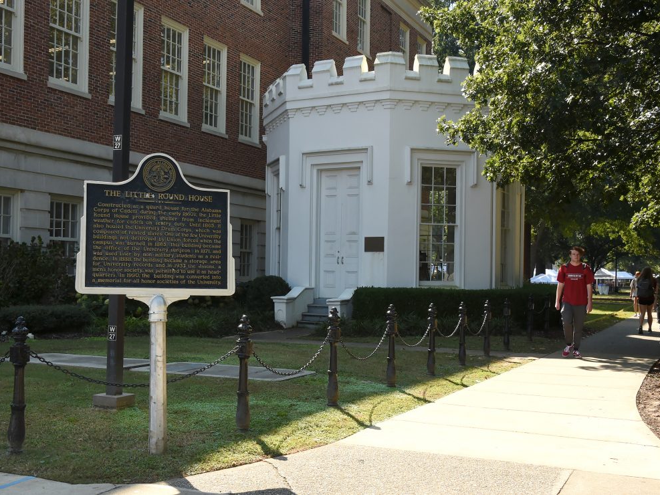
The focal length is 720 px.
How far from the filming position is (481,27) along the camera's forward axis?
16.7 meters

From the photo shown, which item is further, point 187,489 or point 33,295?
point 33,295

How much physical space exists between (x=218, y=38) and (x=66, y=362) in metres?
15.3

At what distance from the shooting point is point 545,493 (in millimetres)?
5081

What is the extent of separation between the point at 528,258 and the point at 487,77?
2027cm

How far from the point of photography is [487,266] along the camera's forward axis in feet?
60.0

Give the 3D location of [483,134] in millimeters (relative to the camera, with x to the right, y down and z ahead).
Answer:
(3121, -2287, 14624)

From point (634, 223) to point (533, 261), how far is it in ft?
88.4

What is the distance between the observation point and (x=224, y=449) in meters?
6.13

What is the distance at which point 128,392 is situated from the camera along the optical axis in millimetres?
8243

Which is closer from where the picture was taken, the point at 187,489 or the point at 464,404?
the point at 187,489

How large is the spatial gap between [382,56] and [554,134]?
6348mm

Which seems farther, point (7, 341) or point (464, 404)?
point (7, 341)

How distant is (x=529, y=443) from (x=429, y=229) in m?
11.8

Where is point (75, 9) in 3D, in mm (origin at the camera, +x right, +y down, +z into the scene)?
(-6475, -6058, 18315)

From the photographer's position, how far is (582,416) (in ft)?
25.8

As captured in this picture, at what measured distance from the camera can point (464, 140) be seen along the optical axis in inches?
594

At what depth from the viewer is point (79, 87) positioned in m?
18.4

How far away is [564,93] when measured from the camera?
12.4 metres

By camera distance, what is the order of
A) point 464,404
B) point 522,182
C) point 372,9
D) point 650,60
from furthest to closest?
1. point 372,9
2. point 522,182
3. point 650,60
4. point 464,404

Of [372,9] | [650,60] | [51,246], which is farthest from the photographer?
[372,9]

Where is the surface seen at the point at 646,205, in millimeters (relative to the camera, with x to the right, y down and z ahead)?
(7345, -986, 16731)

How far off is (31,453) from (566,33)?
1092 cm
